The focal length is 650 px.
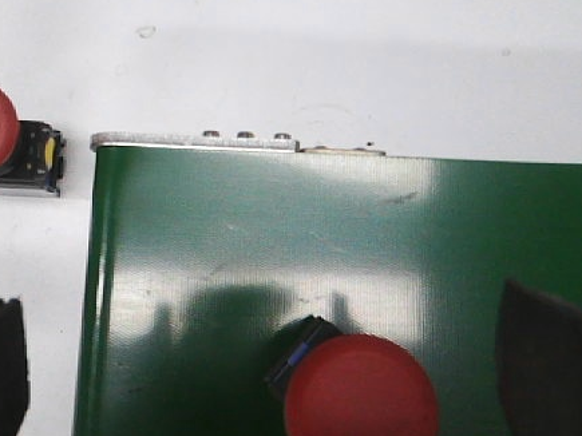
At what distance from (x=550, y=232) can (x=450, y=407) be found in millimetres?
74

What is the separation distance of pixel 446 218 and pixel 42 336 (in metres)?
0.189

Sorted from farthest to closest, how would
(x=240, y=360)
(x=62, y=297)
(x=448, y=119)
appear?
(x=448, y=119) → (x=62, y=297) → (x=240, y=360)

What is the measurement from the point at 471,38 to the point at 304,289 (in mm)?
170

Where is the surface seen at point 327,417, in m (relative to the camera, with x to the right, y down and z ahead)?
(0.009, 0.049, 0.166)

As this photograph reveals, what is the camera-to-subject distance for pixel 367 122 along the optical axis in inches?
12.77

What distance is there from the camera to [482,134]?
326mm

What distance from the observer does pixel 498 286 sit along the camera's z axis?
24.7cm

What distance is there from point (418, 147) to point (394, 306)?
4.19 inches

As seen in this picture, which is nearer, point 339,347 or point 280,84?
point 339,347

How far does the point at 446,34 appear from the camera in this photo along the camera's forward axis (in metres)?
0.332

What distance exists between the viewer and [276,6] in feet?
1.083

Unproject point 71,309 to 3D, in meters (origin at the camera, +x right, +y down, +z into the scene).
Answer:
(-0.102, 0.043, 0.305)

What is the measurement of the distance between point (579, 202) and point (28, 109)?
0.817 feet

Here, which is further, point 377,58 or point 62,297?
point 377,58

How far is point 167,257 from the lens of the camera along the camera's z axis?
24.2cm

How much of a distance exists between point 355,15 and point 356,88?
39 mm

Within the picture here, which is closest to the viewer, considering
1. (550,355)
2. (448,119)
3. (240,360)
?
(550,355)

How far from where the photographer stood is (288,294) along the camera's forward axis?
24.3cm

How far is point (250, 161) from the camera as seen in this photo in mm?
248

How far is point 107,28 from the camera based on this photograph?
0.323 metres

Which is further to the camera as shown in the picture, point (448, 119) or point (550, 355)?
point (448, 119)

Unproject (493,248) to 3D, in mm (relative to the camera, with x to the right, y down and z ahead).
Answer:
(75, 11, 249)
